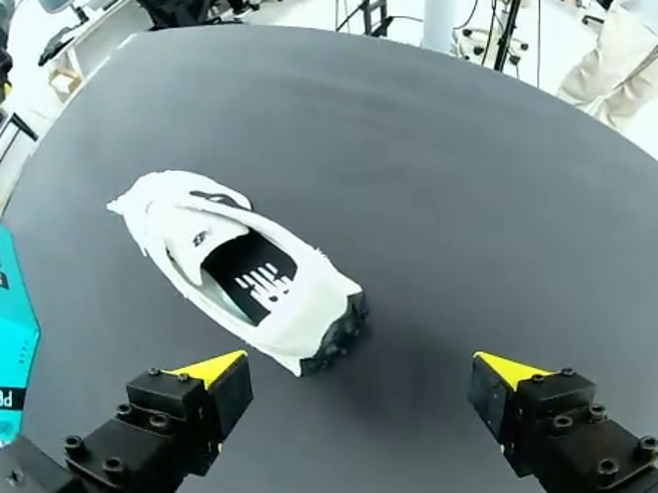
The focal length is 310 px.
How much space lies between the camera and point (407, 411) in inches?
8.77

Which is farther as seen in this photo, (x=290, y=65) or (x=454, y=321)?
(x=290, y=65)

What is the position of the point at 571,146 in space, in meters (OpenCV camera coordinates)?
(0.299, -0.126, 0.285)

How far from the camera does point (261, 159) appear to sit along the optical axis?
0.346 metres

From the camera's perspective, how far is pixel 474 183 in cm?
28.8

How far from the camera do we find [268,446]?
229mm

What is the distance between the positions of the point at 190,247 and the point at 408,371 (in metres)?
0.194

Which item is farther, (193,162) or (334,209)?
(193,162)

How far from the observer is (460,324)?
0.241m

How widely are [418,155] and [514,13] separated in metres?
1.010

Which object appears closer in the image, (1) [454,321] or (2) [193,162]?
(1) [454,321]

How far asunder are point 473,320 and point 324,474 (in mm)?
186

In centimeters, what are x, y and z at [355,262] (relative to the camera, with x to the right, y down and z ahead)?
(2.4, 1.5, 27.9)

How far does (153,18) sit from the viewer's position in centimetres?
147.3

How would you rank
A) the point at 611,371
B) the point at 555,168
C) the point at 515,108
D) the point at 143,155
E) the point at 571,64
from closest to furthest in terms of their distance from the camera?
1. the point at 611,371
2. the point at 555,168
3. the point at 515,108
4. the point at 143,155
5. the point at 571,64

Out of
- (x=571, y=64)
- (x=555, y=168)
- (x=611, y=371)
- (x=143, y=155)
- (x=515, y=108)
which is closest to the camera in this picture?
(x=611, y=371)

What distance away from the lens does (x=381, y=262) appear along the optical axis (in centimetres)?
27.5

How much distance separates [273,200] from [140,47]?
0.754 meters

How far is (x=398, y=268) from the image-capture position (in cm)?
27.0

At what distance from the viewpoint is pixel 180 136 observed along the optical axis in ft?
1.300

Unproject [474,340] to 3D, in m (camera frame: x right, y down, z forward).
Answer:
(0.121, 0.081, 0.233)

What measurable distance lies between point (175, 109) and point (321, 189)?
0.315 meters

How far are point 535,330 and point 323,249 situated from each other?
210 millimetres
